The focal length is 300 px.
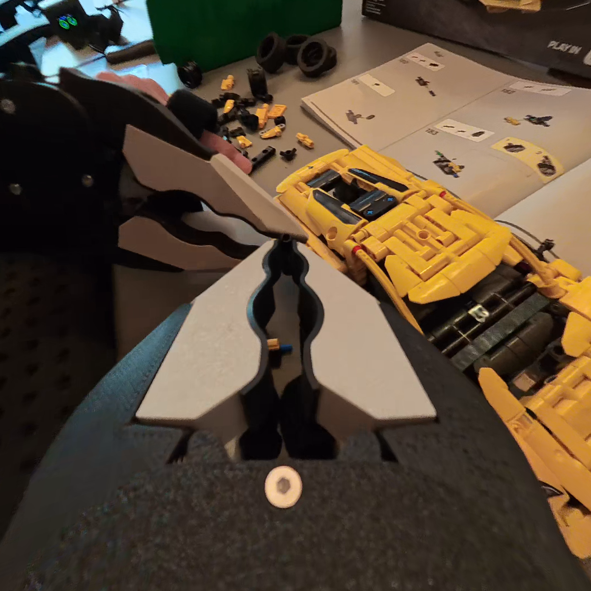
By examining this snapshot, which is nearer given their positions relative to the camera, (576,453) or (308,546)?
(308,546)

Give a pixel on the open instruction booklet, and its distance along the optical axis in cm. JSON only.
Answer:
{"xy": [456, 99], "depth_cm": 31.6}

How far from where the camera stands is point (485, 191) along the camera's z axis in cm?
23.4

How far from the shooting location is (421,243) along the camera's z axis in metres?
0.165

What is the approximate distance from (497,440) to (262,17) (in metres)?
0.556

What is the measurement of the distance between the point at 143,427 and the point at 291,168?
0.295 metres

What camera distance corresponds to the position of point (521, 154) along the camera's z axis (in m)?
0.244

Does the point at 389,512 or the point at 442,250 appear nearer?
the point at 389,512

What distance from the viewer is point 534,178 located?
0.772ft

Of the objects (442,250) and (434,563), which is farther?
(442,250)

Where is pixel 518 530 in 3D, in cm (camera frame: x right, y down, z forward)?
(3.5, 3.6, 5.1)

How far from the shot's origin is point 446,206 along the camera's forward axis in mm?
174

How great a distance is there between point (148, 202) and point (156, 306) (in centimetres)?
10.8

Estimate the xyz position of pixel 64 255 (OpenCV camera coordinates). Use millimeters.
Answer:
(-205, -38, 262)

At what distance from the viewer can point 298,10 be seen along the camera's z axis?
0.414 m

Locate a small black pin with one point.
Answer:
(285,238)

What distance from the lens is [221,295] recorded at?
9.9cm

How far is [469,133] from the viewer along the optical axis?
0.277m

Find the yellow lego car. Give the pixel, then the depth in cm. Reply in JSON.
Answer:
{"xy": [436, 267], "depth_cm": 15.7}

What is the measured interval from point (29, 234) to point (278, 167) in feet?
0.798
